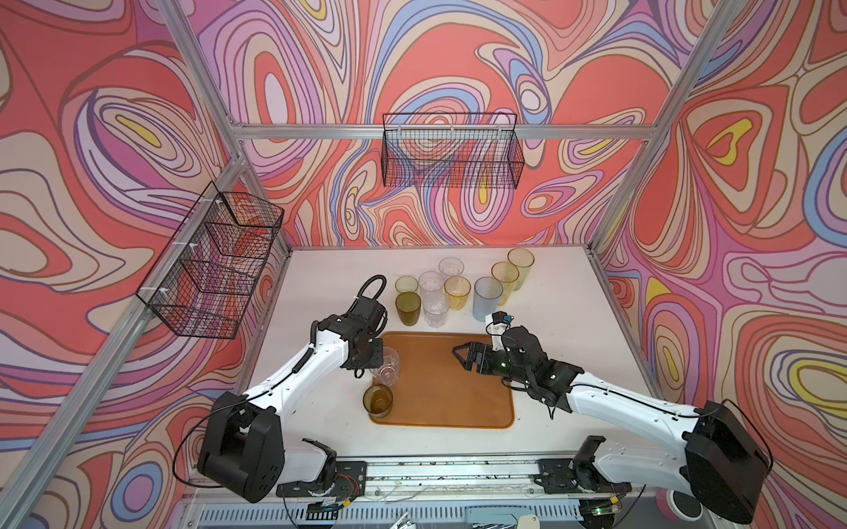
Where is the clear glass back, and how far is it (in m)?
(449, 266), 1.125 m
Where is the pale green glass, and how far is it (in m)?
(403, 284), 1.038 m
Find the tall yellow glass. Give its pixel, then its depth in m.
(507, 273), 1.043 m
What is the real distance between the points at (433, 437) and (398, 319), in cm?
35.1
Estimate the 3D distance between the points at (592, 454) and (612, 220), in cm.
82.5
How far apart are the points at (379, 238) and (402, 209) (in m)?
0.164
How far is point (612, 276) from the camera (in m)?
1.181
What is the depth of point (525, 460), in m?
0.788
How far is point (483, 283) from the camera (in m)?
0.960
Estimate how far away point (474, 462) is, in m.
0.787
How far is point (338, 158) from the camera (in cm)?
99.5
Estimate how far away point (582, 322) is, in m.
1.027
